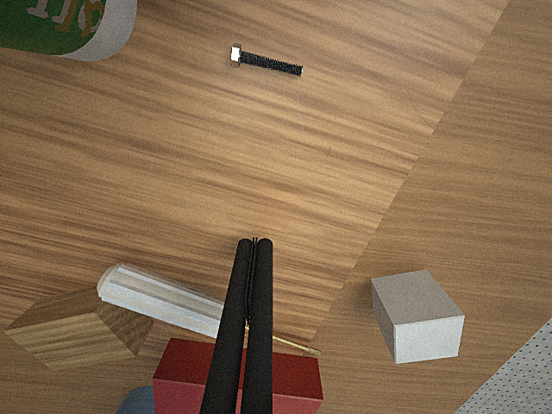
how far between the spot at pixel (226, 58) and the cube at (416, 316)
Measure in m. 0.135 metres
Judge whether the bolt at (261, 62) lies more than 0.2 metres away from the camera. no
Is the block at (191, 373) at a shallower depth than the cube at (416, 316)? no
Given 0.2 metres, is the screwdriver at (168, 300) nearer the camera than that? yes
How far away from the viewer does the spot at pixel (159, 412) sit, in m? 0.149 metres
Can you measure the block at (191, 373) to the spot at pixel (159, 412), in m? 0.044 metres
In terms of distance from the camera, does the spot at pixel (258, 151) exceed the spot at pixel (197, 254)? no
